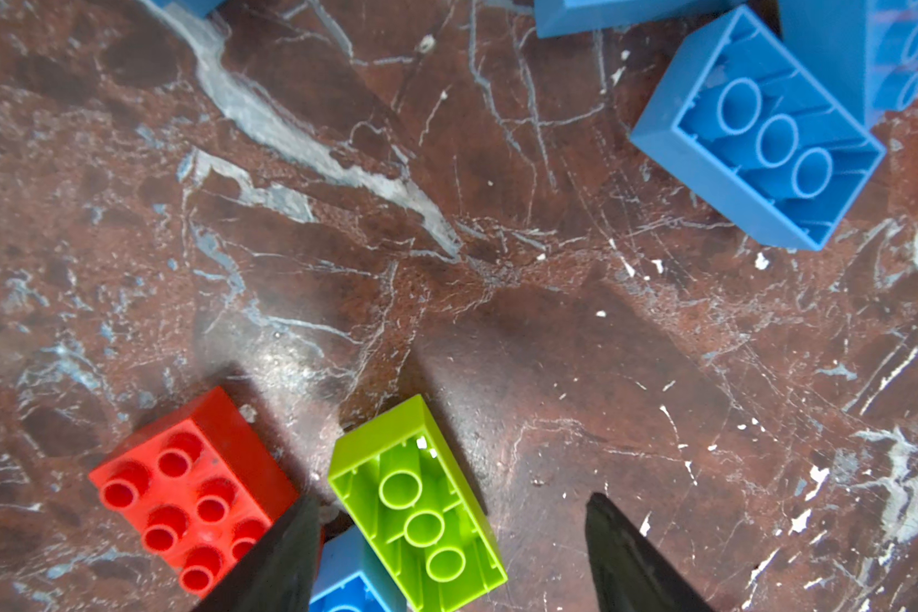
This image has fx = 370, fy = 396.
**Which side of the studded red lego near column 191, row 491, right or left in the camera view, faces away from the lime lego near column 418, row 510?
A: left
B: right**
A: left

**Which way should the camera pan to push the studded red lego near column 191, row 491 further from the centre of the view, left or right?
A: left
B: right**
B: right

